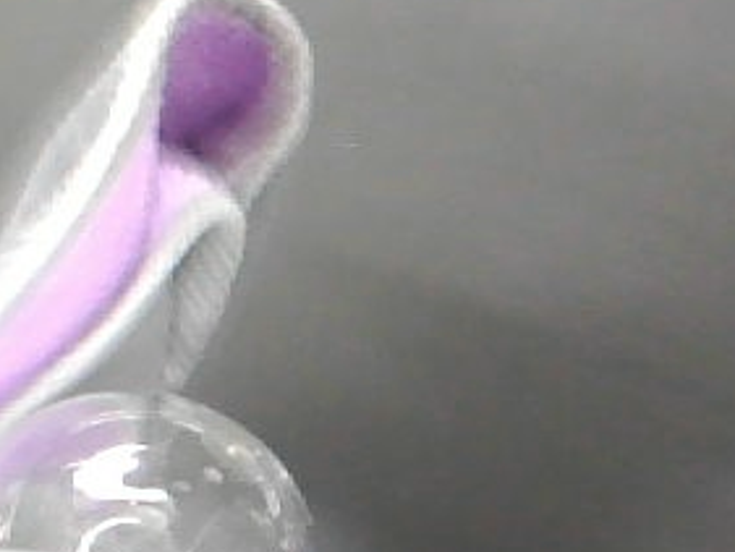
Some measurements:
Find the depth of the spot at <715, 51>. About 15.6 in.
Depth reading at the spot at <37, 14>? About 20.4 in.
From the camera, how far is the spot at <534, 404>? About 14.2 in.
